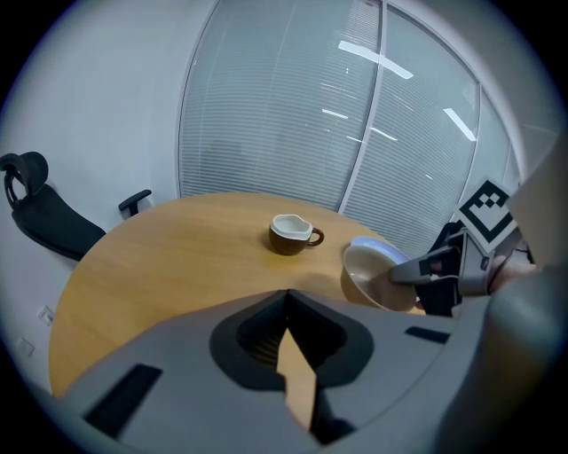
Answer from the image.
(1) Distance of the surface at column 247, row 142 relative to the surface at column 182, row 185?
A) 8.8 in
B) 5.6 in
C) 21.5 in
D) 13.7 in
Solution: C
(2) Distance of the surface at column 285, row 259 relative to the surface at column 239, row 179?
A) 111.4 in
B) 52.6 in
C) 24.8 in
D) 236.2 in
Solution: C
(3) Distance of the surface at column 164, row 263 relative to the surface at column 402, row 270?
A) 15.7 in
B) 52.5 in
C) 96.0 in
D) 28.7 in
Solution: A
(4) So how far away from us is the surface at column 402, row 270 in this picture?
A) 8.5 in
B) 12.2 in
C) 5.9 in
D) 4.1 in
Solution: C
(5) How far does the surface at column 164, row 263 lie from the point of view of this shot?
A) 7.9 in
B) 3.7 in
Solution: A
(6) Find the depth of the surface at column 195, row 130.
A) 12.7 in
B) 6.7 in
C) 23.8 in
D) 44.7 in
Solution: C
